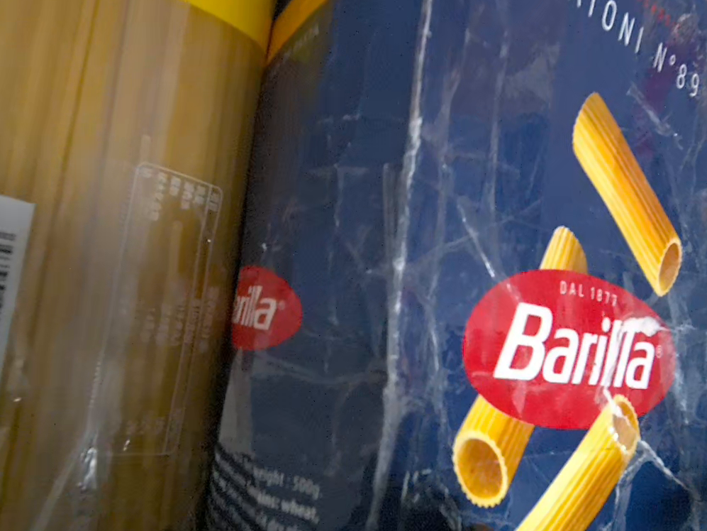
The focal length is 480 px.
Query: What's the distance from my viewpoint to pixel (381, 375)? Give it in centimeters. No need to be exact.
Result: Close to 8 centimeters.
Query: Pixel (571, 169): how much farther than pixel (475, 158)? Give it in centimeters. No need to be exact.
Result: Depth difference is 2 centimeters.
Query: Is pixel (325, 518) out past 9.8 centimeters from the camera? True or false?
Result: False
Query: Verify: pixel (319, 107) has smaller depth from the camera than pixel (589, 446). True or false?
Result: True
